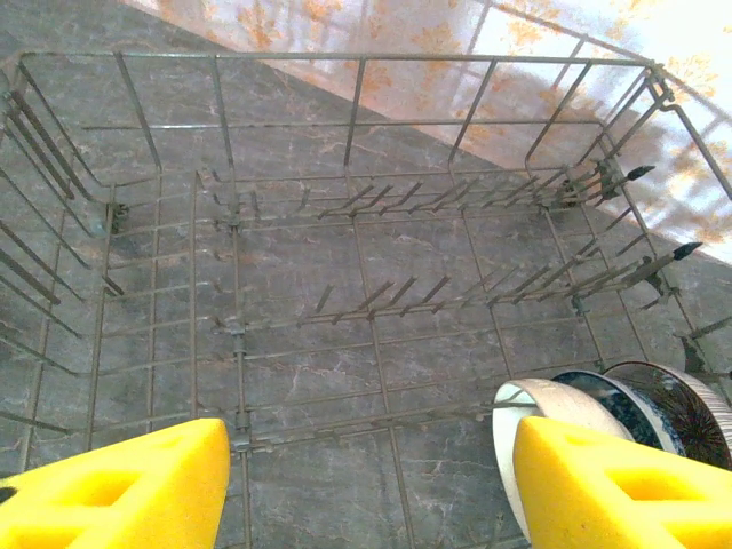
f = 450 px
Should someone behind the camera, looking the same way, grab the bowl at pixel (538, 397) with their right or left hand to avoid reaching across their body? Right.
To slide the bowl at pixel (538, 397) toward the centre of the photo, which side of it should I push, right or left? Right.
